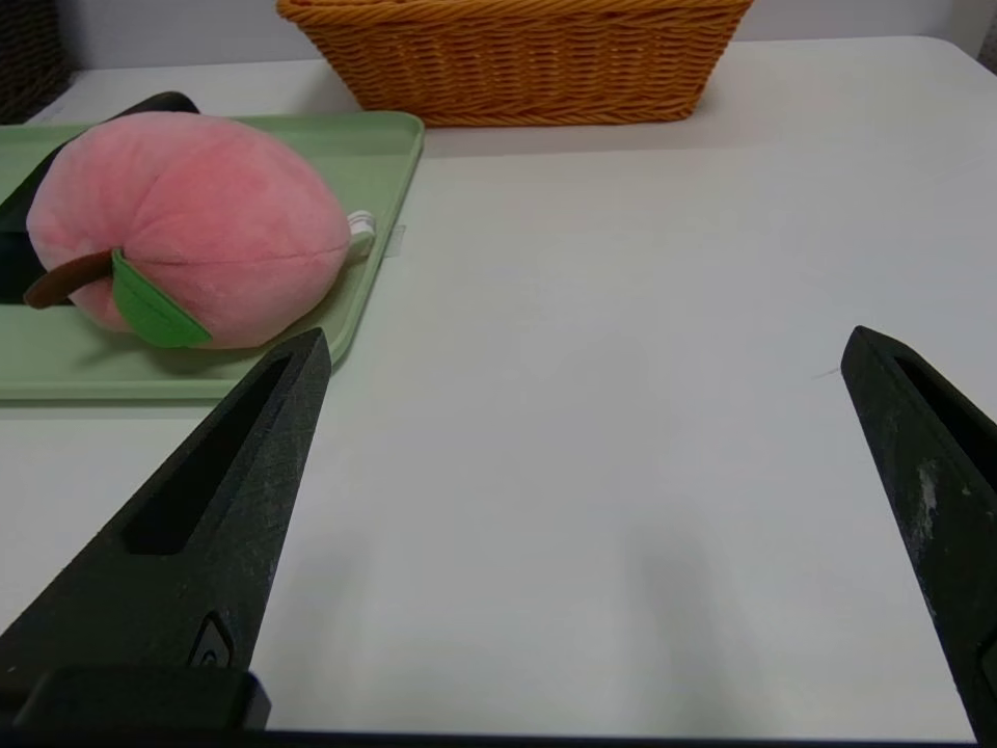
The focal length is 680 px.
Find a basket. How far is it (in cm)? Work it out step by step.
Pixel: (485, 63)
Endpoints: (329, 62), (716, 62)
Size in pixels = 716 - 329 = 387 px
Actual size: about 23.7 cm
Depth = focal length * actual size / size in pixels = 680 * 23.7 / 387 = 41.6 cm
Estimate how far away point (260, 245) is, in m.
0.247
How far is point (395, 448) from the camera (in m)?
0.245
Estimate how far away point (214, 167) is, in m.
0.244
